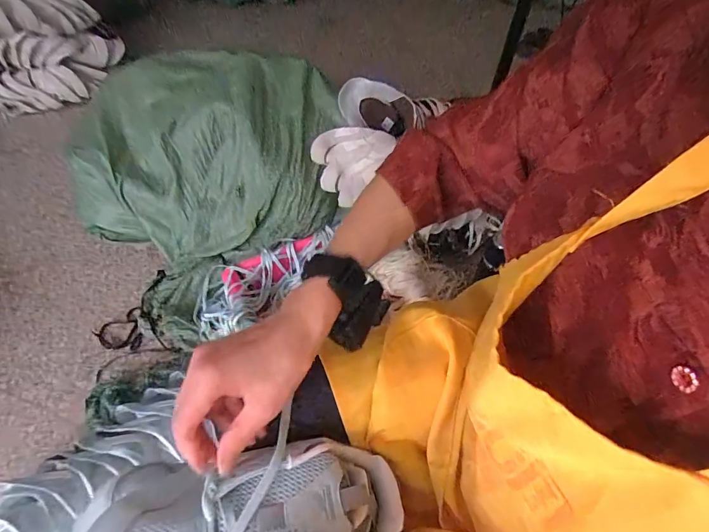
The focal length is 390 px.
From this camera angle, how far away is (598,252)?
0.819 feet

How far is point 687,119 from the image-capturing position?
0.214 metres

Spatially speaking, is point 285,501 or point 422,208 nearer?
point 285,501

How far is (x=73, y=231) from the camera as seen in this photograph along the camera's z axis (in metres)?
1.022

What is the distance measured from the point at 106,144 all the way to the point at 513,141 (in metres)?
0.877

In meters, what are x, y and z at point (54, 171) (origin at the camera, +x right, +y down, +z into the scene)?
(-0.846, -0.268, 1.098)

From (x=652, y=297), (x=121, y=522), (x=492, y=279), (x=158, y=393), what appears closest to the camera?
(x=652, y=297)

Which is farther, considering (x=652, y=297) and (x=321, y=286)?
(x=321, y=286)

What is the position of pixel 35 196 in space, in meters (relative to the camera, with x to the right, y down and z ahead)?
(-0.915, -0.199, 1.116)

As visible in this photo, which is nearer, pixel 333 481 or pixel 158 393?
pixel 333 481

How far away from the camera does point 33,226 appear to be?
1062mm

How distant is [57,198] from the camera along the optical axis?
107.6cm

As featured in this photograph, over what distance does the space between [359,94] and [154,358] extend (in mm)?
717

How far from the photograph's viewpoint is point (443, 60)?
3.662 ft

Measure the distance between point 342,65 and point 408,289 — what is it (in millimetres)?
675

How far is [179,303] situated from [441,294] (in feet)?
1.989

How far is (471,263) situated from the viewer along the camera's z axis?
95.3 centimetres

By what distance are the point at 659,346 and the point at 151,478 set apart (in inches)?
15.50

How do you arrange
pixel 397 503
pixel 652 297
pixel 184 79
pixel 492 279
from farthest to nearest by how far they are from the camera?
pixel 184 79 > pixel 492 279 > pixel 397 503 > pixel 652 297

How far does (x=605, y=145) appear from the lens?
0.788 ft

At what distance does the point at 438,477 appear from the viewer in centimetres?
34.2

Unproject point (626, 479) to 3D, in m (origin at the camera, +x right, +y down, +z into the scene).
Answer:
(0.131, 0.102, 0.187)

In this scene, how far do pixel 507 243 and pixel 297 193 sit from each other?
24.14 inches
